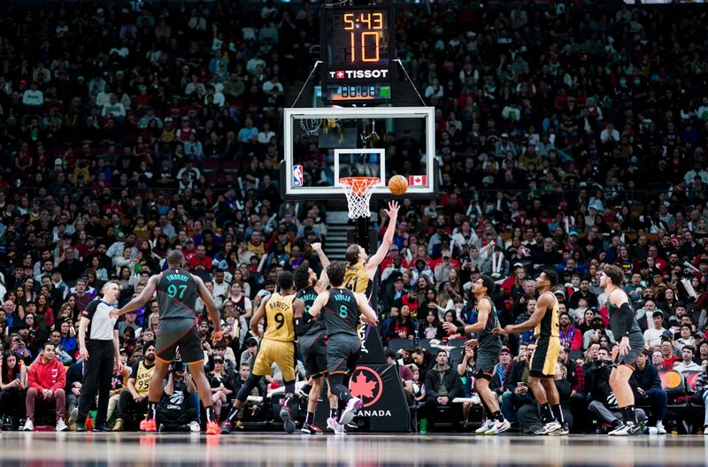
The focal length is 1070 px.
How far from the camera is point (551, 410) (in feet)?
46.0

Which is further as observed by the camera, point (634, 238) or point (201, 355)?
point (634, 238)

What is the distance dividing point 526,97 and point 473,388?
14.9 m

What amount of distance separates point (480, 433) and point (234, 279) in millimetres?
7618

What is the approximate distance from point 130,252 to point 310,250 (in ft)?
12.5

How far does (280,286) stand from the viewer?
558 inches

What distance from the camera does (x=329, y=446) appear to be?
10.3 meters

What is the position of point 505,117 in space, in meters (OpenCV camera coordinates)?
(4.18, -3.20, 29.50)

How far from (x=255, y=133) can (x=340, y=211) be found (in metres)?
3.94

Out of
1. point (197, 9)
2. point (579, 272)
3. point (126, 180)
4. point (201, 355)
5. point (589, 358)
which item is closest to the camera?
point (201, 355)

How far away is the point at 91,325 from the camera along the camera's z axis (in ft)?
48.9

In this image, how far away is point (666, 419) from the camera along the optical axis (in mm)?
16859

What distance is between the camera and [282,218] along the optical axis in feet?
82.6

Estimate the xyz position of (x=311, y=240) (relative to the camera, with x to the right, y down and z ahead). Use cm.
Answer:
(-94, 15, 2353)

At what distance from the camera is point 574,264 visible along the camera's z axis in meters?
22.5

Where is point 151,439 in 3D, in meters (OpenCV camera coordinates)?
(-2.27, 2.31, 12.02)

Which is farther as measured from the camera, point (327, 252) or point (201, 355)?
point (327, 252)

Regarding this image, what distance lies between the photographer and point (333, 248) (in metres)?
25.3

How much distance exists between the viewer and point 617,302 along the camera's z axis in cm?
1360

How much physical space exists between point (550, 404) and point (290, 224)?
444 inches

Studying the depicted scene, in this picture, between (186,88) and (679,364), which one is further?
(186,88)

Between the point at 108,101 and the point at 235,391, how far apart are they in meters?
14.9

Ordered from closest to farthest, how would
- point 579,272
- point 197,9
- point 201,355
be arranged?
point 201,355
point 579,272
point 197,9
